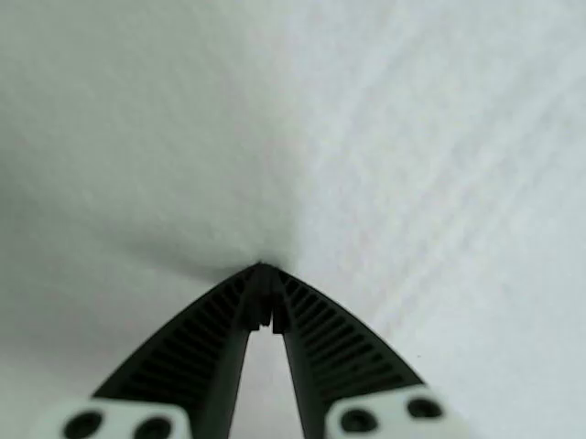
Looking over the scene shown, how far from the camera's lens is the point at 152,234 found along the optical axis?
0.433ft

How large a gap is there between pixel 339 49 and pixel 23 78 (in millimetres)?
80

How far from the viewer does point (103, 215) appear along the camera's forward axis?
0.414ft

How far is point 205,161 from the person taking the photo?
120 mm

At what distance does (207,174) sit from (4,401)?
0.122m

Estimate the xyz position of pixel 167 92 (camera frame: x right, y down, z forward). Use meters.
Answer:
(-0.033, -0.033, 0.109)

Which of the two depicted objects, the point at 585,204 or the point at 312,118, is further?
the point at 585,204

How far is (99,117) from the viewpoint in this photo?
0.110 metres

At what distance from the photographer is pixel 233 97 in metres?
0.111

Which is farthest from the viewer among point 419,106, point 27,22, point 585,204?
point 585,204

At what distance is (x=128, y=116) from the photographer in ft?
0.364

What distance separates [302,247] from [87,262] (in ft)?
0.232

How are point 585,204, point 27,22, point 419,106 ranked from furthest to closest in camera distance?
point 585,204 > point 419,106 > point 27,22

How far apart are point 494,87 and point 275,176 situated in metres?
0.069

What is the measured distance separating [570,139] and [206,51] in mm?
117

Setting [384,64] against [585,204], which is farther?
[585,204]

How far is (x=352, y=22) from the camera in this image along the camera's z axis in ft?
0.346

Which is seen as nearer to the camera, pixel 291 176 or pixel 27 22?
pixel 27 22

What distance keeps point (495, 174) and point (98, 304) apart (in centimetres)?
14.2

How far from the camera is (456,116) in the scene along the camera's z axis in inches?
4.88

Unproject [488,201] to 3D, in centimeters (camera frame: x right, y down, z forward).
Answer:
(6.7, -0.6, 14.3)

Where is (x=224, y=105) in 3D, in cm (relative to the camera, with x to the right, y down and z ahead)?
(-1.8, -3.1, 11.2)

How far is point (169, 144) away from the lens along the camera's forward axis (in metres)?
0.116
